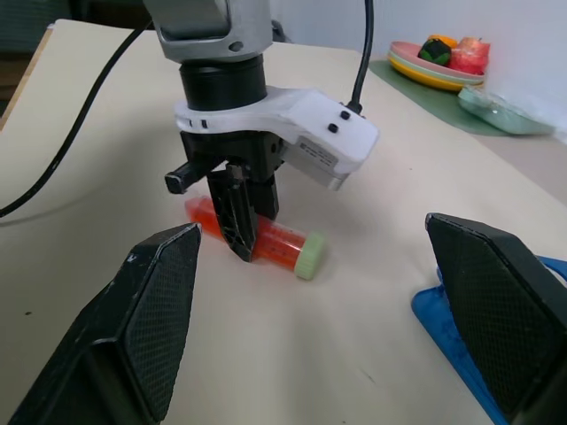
Q1. How far is the tube at (281, 243) away from pixel (246, 166), in metres? Digits only.
A1. 0.06

Q2. Can you estimate how far pixel (394, 373) is from pixel (280, 332), in metres? Digits only.
A2. 0.07

Q3. Tell me the distance from the viewpoint to the tube at (281, 243). (Unit: metres) Digits only.
A3. 0.25

